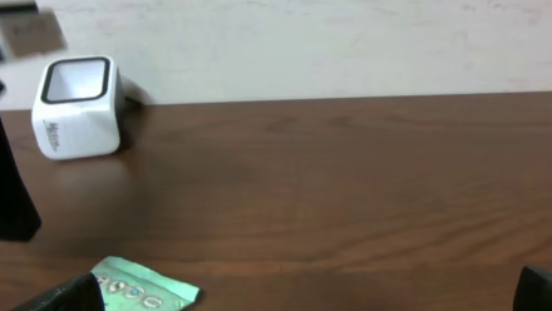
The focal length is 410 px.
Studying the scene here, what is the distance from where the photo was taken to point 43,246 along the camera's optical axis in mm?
359

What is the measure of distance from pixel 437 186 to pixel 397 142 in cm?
9.6

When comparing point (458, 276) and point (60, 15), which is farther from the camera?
point (60, 15)

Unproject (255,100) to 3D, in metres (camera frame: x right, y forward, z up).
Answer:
(-0.029, 0.613, 0.081)

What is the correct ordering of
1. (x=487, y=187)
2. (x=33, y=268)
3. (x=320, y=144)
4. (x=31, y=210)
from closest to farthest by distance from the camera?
(x=31, y=210), (x=33, y=268), (x=487, y=187), (x=320, y=144)

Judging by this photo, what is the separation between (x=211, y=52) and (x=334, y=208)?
31.6 cm

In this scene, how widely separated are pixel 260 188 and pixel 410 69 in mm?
321

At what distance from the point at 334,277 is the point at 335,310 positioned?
0.030 metres

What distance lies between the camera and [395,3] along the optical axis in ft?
1.791

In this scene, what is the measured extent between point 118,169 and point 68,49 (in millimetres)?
231

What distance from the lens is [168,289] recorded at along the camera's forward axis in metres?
0.283

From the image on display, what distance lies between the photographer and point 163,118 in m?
0.574

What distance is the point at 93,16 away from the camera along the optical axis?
56.0 centimetres

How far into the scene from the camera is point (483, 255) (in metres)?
0.316

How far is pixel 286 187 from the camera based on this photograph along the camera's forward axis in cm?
41.5

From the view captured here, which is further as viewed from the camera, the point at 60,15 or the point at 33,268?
the point at 60,15

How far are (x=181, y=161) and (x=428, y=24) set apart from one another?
0.384m

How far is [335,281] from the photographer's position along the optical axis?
303 mm

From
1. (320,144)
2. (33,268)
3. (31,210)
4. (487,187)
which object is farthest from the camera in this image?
(320,144)

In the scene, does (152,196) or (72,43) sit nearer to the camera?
(152,196)

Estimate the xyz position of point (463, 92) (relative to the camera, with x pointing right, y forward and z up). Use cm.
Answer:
(28.9, 60.7, 9.7)

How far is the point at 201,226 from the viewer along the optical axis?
37.0 centimetres

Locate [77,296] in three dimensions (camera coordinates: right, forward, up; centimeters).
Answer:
(-4.1, 8.7, -2.9)
